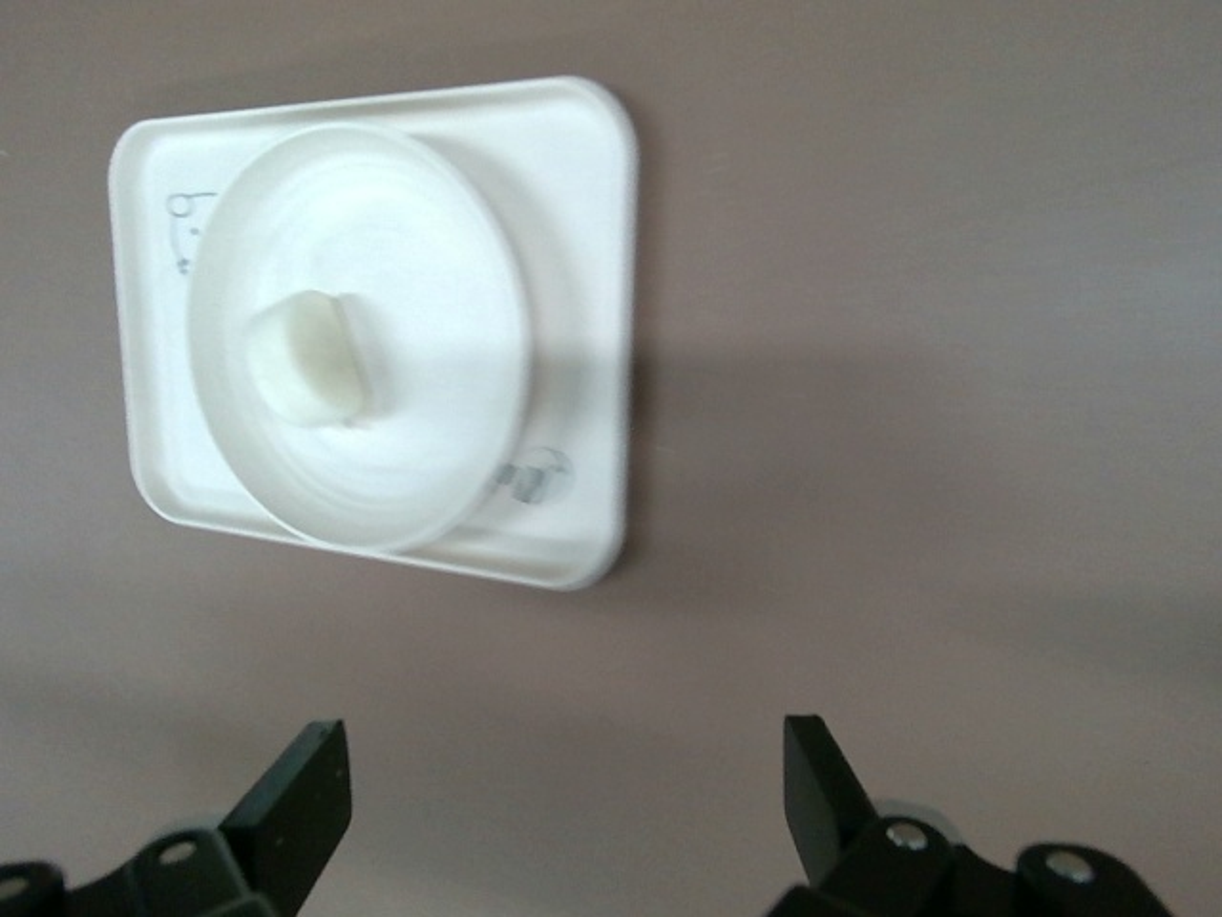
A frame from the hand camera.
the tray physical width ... 22 centimeters
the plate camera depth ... 35 centimeters
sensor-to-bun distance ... 34 centimeters
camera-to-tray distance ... 32 centimeters
